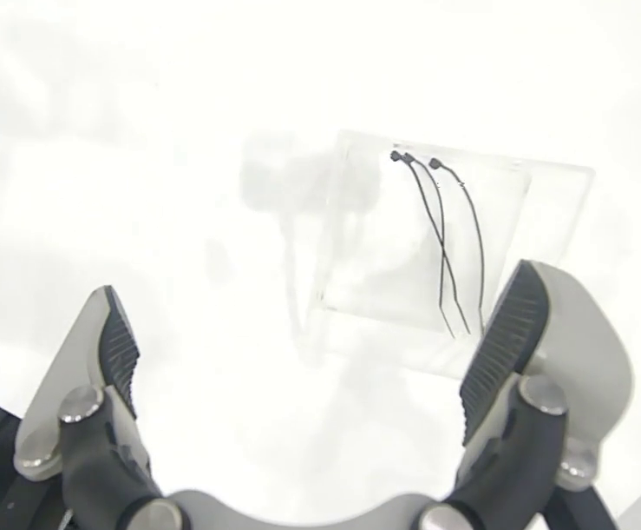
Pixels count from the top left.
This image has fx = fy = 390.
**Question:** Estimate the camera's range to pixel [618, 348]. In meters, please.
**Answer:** Depth: 0.079 m.

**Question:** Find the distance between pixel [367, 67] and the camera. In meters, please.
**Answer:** About 0.176 m from the camera.

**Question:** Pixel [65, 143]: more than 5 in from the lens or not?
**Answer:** yep

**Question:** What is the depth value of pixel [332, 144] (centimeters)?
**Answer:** I'd estimate 18.7 cm.

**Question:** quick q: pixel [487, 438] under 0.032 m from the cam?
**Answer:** nope

